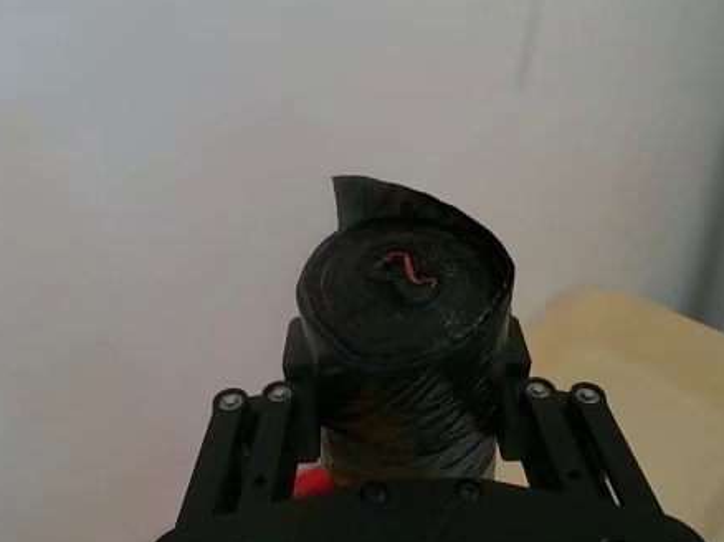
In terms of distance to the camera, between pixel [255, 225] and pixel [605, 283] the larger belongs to pixel [605, 283].
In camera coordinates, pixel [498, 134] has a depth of 50.6cm.
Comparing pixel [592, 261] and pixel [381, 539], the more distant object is pixel [592, 261].
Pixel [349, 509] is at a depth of 11.5cm.
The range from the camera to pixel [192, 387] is 40.1cm.
